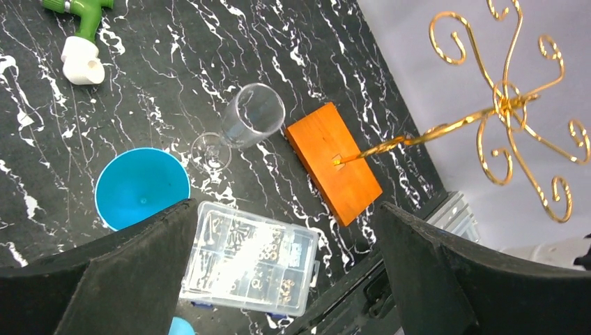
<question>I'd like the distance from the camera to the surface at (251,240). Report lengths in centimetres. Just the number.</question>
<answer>45.3</answer>
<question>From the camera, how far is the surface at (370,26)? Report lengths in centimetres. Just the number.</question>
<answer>71.3</answer>
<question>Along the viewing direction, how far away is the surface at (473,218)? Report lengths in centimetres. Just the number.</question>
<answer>76.9</answer>
